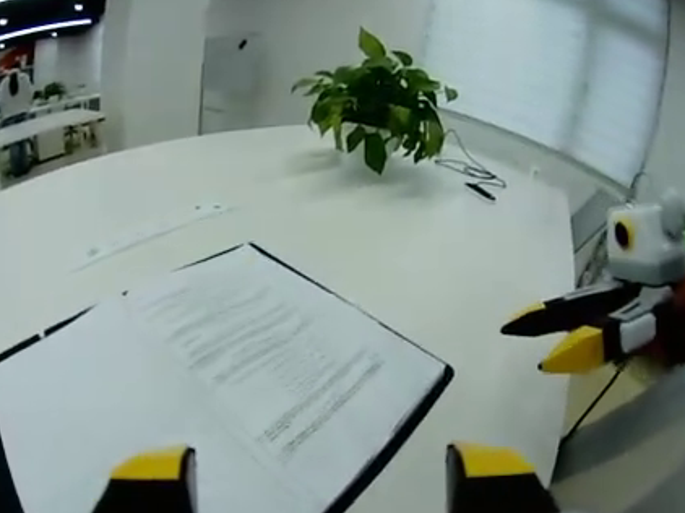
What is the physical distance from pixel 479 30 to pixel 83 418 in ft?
8.729

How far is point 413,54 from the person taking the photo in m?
2.178

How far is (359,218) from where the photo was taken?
0.613 m

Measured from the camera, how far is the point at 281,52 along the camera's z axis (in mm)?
2683

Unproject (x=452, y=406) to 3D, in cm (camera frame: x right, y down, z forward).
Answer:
(10.3, 13.5, 28.2)

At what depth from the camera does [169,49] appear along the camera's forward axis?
2146 millimetres

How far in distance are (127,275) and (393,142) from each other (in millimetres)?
716

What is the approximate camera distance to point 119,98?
2.079m

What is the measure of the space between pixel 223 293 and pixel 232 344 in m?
0.080

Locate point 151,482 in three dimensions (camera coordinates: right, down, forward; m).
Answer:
(-0.050, 0.059, 0.066)

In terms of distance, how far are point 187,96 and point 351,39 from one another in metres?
1.468

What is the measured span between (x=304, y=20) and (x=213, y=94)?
136.0 centimetres

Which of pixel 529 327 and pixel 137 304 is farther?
pixel 137 304

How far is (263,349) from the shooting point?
29.4 cm

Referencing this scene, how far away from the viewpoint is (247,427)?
8.78 inches

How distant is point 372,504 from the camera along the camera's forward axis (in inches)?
7.62

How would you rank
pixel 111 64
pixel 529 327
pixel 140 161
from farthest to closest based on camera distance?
pixel 111 64
pixel 140 161
pixel 529 327

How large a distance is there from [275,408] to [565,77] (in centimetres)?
246.4

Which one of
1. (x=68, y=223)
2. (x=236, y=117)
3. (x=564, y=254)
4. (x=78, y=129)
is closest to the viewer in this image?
(x=68, y=223)

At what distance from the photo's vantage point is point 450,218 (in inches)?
27.99

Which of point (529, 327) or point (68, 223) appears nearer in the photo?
point (529, 327)

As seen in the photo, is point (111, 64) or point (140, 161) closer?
point (140, 161)

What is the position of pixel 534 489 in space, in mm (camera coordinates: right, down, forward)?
(52, 59, 64)
